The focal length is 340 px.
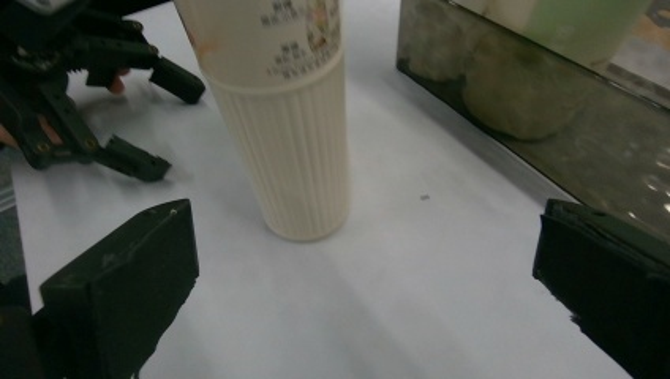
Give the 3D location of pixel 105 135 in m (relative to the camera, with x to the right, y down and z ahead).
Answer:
(-0.186, -0.044, 0.277)

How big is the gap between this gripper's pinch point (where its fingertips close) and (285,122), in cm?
5.3

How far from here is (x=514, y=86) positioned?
21.1 cm

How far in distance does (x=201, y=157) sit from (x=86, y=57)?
0.320 ft

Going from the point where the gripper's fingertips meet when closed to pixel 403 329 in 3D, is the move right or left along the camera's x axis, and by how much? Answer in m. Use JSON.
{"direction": "right", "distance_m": 0.027}

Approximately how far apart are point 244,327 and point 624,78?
345mm

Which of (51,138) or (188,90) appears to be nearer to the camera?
(51,138)

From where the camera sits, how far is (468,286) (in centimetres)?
18.8

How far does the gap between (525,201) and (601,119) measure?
6.2 centimetres

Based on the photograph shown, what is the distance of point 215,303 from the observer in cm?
19.1

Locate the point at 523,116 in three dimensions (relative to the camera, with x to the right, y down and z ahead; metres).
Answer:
(0.119, -0.046, 0.215)

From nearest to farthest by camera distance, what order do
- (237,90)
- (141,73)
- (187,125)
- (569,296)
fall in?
(569,296)
(237,90)
(187,125)
(141,73)

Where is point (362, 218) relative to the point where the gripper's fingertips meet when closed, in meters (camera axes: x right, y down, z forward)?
(0.009, 0.012, 0.105)

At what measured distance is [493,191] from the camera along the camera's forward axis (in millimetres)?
223

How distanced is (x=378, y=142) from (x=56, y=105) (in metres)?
0.205

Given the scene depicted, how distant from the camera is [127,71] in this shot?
0.883ft

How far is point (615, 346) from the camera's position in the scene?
66 mm

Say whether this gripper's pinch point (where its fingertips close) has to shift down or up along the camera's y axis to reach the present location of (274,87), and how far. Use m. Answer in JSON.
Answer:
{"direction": "up", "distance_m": 0.044}

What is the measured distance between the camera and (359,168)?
24.1cm

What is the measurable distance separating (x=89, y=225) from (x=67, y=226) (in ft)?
0.050

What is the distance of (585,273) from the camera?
7.1cm

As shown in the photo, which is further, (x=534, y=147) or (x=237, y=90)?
(x=534, y=147)

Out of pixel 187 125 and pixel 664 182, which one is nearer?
pixel 664 182

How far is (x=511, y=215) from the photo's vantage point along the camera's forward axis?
21.2 centimetres

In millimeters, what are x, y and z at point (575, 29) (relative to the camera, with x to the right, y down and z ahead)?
(126, -83, 178)

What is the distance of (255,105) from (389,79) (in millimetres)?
191

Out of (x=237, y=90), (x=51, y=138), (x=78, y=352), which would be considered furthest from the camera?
(x=51, y=138)
